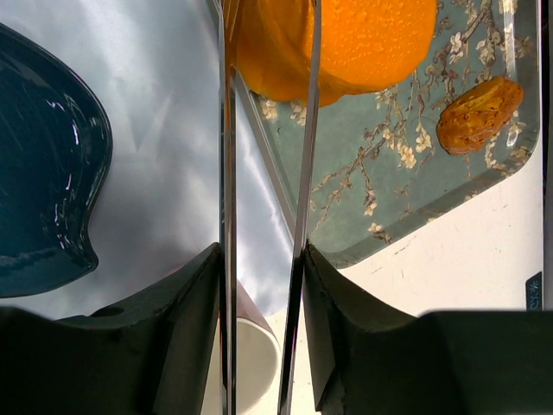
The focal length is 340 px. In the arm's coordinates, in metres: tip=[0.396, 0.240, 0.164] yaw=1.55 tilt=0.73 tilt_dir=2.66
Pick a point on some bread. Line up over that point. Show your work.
Bread: pixel (346, 43)
Spot straight below the gripper: (204, 191)
Gap right in the picture ~ 0.063 m
Gap up in the picture ~ 0.098 m
Picture right, in the arm's axes = (cos(yaw), sin(yaw)) = (cos(1.55), sin(1.55)) = (0.021, 1.000)
Picture up, in the arm's axes = (-sin(yaw), cos(yaw)) = (-1.000, 0.021)
Move = gap right * picture right + gap up * picture up = 0.063 * (0.021, 1.000) + 0.098 * (-1.000, 0.021) = (-0.097, 0.065) m
Target = tip + move = (0.396, 0.240) + (-0.097, 0.065) = (0.299, 0.305) m
Distance to move = sqrt((-0.097)**2 + 0.065**2) = 0.117 m
Lined up before moving (within 0.02 m)? 0.117 >= 0.02, so no
